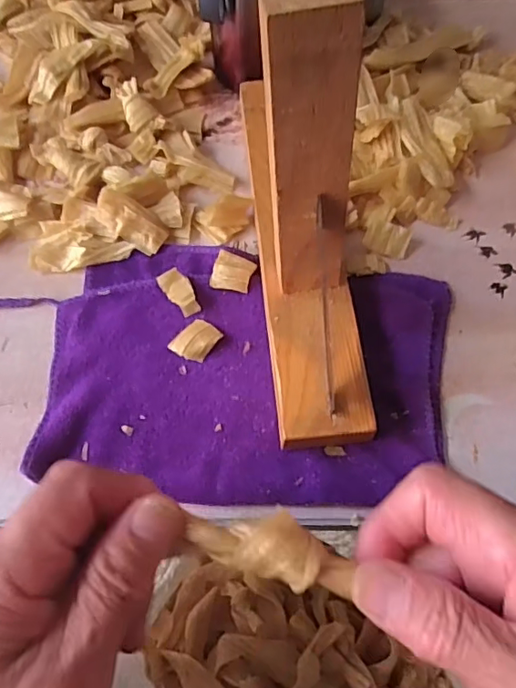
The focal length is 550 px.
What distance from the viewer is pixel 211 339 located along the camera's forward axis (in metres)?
0.302

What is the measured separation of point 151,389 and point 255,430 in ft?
0.199

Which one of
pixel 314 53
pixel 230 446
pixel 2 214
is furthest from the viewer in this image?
pixel 2 214

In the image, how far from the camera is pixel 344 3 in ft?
0.548

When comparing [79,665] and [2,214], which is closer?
[79,665]

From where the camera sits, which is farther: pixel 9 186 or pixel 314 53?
pixel 9 186

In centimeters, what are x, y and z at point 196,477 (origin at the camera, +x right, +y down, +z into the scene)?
(-3.1, 6.7, 27.4)

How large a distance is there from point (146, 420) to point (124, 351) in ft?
0.142

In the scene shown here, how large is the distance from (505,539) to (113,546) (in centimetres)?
12.6

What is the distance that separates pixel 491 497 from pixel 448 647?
0.161 ft

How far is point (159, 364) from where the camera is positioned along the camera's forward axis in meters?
0.303

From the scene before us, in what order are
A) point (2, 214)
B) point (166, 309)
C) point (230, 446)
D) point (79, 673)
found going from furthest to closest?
point (2, 214) > point (166, 309) > point (230, 446) > point (79, 673)

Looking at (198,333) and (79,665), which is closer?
(79,665)

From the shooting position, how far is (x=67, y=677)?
155mm

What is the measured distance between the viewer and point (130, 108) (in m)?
0.376

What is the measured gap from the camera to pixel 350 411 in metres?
0.270

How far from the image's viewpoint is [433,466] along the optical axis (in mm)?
200

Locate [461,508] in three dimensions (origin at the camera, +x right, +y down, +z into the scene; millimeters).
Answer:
(68, 54, 182)

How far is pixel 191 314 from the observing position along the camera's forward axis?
1.036ft

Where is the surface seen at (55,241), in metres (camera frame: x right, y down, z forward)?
(-0.124, -0.062, 0.337)

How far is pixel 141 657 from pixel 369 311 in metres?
0.369

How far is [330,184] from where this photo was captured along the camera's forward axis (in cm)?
23.3

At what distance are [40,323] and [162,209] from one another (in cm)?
10.2
